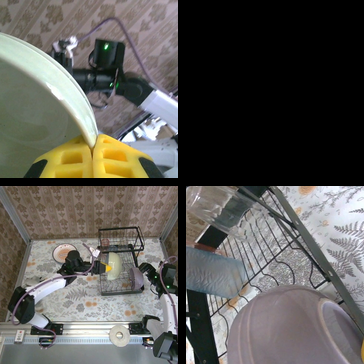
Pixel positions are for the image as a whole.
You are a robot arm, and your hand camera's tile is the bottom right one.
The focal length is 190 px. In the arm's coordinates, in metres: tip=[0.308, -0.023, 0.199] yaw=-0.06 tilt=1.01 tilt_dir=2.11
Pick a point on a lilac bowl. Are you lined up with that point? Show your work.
Lilac bowl: pixel (293, 341)
Going straight down, the gripper lands at: (318, 343)
Gap right in the picture ≈ -0.013 m
Gap up in the picture ≈ 0.001 m
Picture right, in the arm's axes = (cos(yaw), sin(yaw)) = (cos(-0.06), sin(-0.06)) = (0.998, -0.060)
Picture up, in the arm's axes = (-sin(yaw), cos(yaw)) = (0.060, 0.998)
Move = gap right × picture right + gap up × picture up = -0.013 × (0.998, -0.060) + 0.001 × (0.060, 0.998) = (-0.013, 0.002) m
New position = tip + move = (0.308, -0.023) + (-0.013, 0.002) = (0.295, -0.021) m
Distance to move = √((-0.013)² + 0.002²) = 0.013 m
Lined up (within 0.02 m)? 0.013 < 0.02, so yes
